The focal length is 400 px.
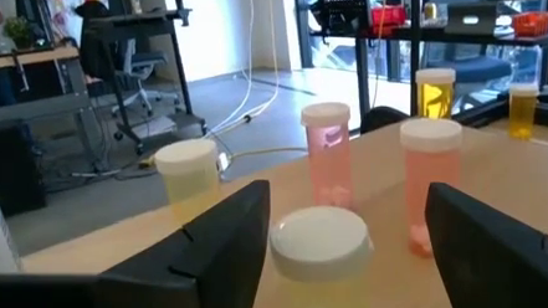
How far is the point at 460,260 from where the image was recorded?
0.08 meters

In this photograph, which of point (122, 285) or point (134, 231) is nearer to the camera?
point (122, 285)

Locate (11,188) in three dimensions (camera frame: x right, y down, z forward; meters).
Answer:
(-0.898, 0.115, 1.480)

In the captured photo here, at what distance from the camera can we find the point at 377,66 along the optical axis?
241.8 cm

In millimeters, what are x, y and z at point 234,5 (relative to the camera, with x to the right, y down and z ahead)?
(-269, -1021, 2747)

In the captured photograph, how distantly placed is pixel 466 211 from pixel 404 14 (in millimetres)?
1581

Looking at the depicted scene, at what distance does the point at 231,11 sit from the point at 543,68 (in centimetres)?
203.1

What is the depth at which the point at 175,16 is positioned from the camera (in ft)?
5.55

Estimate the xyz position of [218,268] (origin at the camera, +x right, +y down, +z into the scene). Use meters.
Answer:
(-0.009, 0.019, 0.068)

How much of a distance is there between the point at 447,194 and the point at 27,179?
5.421 ft

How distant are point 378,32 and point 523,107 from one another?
1.18 metres

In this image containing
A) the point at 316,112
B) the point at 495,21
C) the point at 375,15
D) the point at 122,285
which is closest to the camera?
the point at 122,285

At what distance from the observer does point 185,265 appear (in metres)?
0.07

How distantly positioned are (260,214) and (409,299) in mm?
120

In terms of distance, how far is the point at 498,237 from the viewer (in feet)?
0.23

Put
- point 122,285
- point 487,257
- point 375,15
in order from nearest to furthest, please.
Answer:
point 122,285 < point 487,257 < point 375,15

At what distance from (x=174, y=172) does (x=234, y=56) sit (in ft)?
8.88

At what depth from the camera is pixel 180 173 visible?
0.585 ft

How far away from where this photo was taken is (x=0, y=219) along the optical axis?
16.2 centimetres

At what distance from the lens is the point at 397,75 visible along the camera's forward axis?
8.064ft

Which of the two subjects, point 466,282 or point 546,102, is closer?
point 466,282

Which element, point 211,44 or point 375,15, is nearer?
point 375,15

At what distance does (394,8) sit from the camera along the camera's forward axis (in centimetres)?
146.8
